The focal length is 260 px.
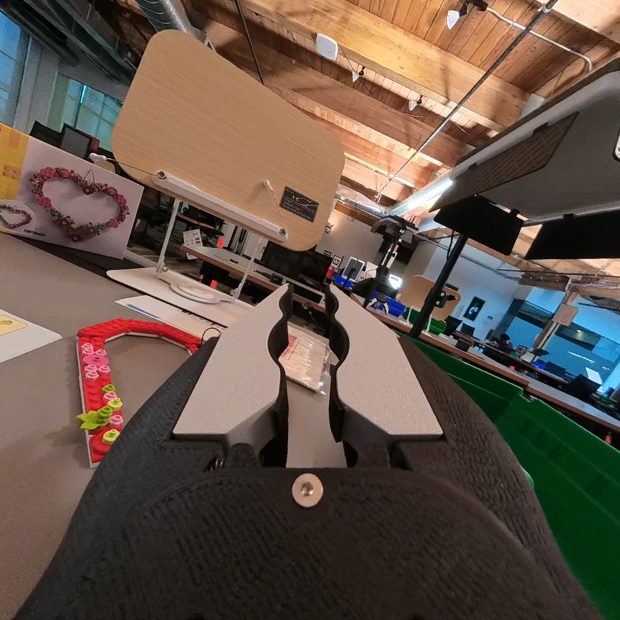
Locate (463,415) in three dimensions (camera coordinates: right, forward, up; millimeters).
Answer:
(40, 68, -28)

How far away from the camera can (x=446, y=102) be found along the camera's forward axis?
2.901m

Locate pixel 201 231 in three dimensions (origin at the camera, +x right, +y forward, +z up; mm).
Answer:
(-1981, 4769, 1442)

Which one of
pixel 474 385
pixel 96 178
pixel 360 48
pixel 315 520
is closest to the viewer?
pixel 315 520

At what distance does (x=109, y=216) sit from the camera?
447mm

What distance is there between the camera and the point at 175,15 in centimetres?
286.6

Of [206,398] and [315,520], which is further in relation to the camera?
[206,398]

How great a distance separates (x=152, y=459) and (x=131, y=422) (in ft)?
0.047

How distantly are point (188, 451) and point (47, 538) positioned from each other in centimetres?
11.6

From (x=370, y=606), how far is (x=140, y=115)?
0.528 m

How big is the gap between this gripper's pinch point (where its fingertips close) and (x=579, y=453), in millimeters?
353

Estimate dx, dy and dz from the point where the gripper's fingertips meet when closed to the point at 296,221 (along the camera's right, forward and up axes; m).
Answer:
(-0.024, 0.320, 0.147)

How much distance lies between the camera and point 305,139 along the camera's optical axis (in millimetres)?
472

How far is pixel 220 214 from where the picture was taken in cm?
42.0

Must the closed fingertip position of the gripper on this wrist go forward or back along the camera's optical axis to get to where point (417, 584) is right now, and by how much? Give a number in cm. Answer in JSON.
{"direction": "back", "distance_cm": 11.4}

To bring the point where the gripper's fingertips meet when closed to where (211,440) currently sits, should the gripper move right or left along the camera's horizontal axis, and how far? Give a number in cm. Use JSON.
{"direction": "left", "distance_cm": 2.4}

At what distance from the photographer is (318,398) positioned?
0.319 meters

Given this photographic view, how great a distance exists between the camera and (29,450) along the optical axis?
0.137 meters

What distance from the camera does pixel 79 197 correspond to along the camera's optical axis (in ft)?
1.351

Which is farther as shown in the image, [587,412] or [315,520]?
[587,412]

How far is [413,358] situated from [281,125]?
50.7 centimetres

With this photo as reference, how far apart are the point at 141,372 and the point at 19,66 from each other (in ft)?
28.209

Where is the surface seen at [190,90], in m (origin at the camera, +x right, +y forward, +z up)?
(-0.182, 0.395, 0.334)

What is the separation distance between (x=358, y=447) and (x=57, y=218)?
0.556m

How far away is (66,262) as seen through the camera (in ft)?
1.230

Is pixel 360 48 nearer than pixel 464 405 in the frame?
No

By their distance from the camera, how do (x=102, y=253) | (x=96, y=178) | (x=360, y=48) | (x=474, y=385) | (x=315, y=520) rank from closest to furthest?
(x=315, y=520) < (x=474, y=385) < (x=96, y=178) < (x=102, y=253) < (x=360, y=48)
